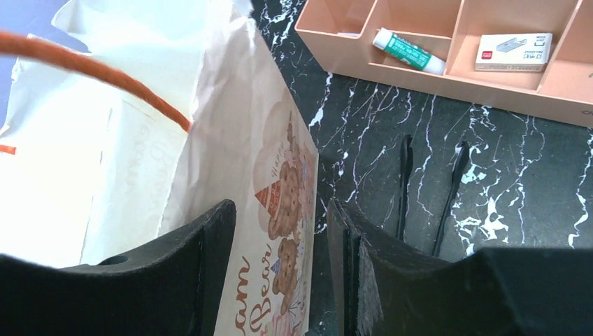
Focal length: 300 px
[request] If this image is rotated 90 degrees counterclockwise, would the green-white tube end up below or above the gripper?
[reply] Above.
[request] Which way should I slide the picture under the crop box to centre the small white box at 513,50, left or right?
[reply] Left.
